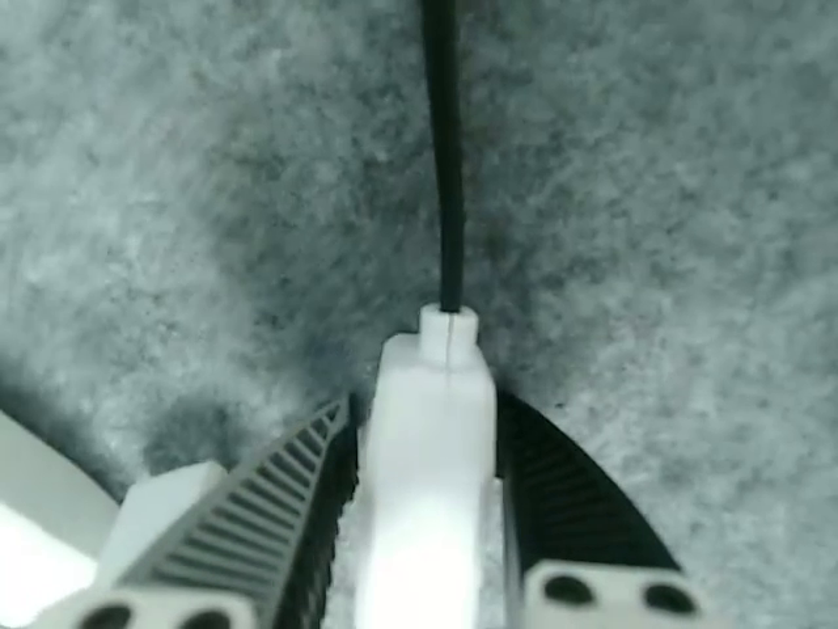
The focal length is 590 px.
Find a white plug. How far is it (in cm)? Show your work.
Pixel: (432, 431)
Edge pixels: (365, 464), (495, 471)
Size in pixels = √((495 - 365)² + (471 - 464)²) = 130 px
Real size ≈ 2.3 cm
Distance = focal length · real size / size in pixels = 590 · 2.3 / 130 = 10.4 cm
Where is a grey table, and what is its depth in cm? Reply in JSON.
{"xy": [681, 197], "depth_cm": 10.4}
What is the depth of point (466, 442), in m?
0.10
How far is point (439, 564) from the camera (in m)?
0.10
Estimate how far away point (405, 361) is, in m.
0.10
